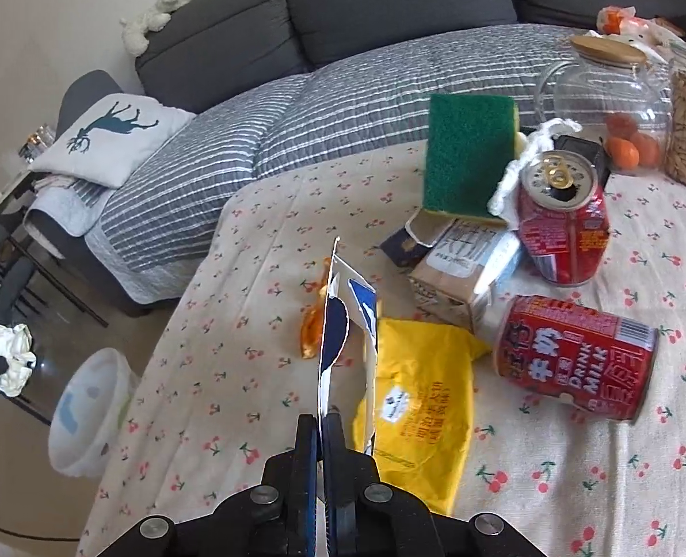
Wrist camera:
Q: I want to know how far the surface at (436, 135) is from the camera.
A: 22.1cm
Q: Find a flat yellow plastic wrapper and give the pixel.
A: (424, 390)
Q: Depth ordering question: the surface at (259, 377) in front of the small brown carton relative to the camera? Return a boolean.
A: false
